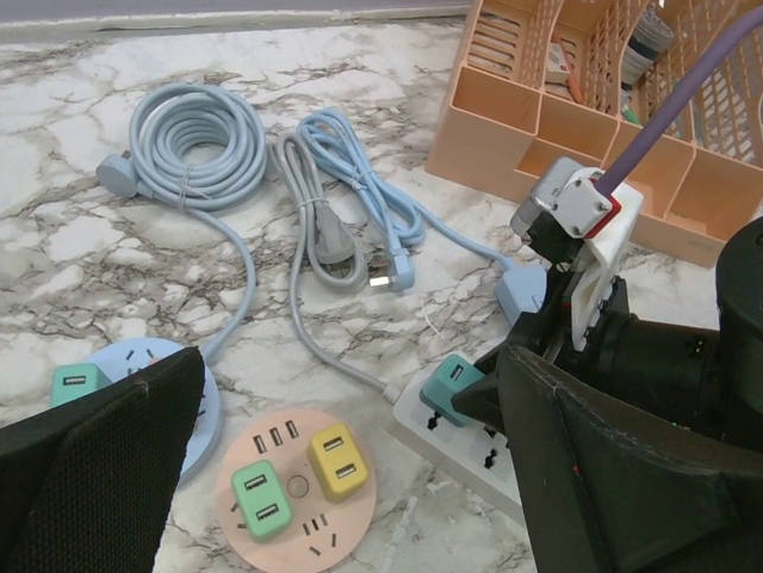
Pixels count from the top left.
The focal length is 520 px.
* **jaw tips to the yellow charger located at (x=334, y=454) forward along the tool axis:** 5 centimeters
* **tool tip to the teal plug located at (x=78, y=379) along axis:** 8 centimeters
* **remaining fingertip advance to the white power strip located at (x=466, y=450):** 7 centimeters
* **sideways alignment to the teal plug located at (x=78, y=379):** left by 17 centimeters
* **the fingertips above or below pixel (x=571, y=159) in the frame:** below
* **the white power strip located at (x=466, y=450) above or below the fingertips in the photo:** below
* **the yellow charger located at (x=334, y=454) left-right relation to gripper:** left
